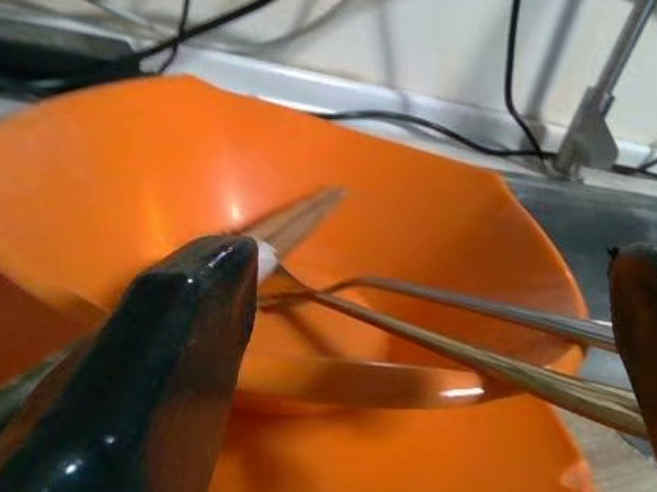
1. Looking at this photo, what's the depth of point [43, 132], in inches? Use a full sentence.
From the viewpoint of this photo, point [43, 132] is 7.8 in away.
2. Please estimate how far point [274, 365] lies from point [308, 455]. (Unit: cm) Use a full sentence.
The direct distance between point [274, 365] and point [308, 455] works out to 7.0 cm.
